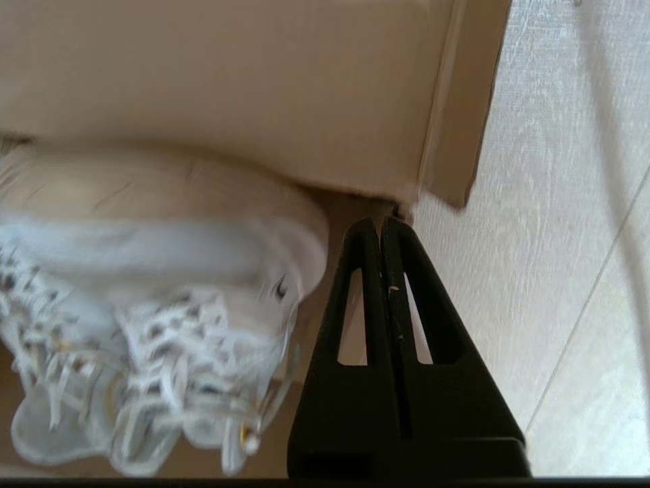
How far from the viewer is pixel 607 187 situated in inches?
11.02

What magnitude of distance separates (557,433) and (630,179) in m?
0.323

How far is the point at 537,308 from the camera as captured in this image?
0.355 meters

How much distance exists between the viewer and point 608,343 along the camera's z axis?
14.72 inches

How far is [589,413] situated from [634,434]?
6.9 centimetres

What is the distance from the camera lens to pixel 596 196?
0.285 m

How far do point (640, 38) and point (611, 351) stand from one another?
275 mm

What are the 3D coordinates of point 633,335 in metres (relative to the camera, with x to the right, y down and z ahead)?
(0.267, 0.080, 0.365)

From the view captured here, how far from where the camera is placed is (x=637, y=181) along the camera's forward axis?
0.901ft

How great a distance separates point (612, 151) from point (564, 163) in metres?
0.028

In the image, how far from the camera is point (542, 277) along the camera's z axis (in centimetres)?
33.4

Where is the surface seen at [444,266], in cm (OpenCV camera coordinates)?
(9.3, 1.7, 33.7)

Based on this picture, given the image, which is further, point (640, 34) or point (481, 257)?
point (481, 257)

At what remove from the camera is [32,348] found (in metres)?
0.280

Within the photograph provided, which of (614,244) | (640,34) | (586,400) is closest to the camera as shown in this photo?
(640,34)

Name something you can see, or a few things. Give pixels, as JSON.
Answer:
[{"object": "shoe", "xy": [178, 224]}]

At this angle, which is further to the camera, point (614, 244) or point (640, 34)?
point (614, 244)

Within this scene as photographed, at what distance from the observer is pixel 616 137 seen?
25.8cm
